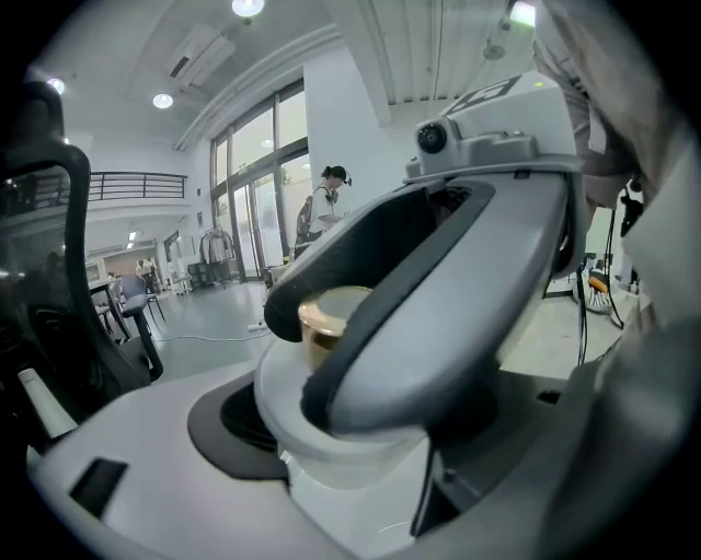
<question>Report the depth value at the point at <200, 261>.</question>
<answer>~3322 millimetres</answer>
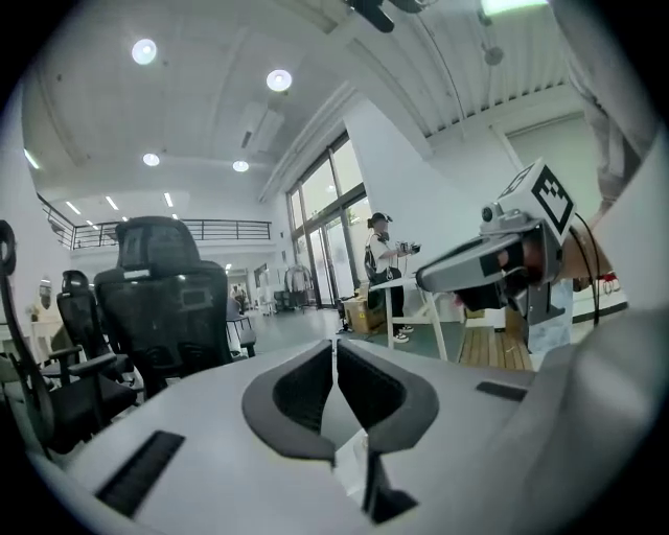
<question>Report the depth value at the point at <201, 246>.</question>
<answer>~4023 millimetres</answer>
